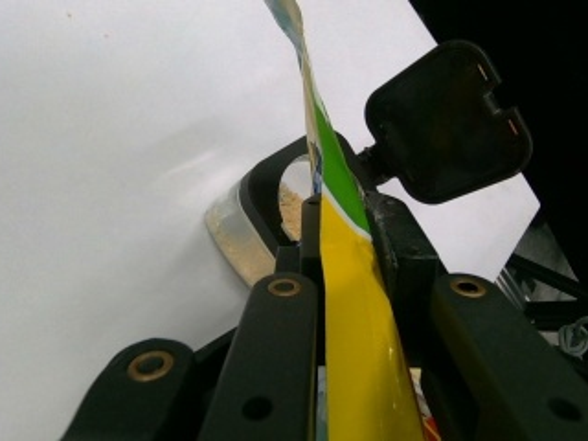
- Taking depth into account, what's the distance between point x=427, y=225 and point x=471, y=111? No need to be exact.
- 7 in
- Give the depth of point x=6, y=48 relative to the camera. No need to be exact.
- 9 in
- Find out if point x=427, y=225 is farther than 9 in from the camera
True or false?
- true
- So how far away from us is point x=85, y=151 in this picture? No need to be exact.
- 9 in
- Give me the depth of point x=509, y=381. No need to be exact.
- 2 in
- Measured from the camera, is point x=471, y=111 farther than point x=399, y=390? True or false?
- true
- please estimate depth for point x=447, y=217
No need to be exact.
- 15 in
- Any idea how far point x=85, y=151 is from point x=6, y=48? No need to be exact.
- 3 in
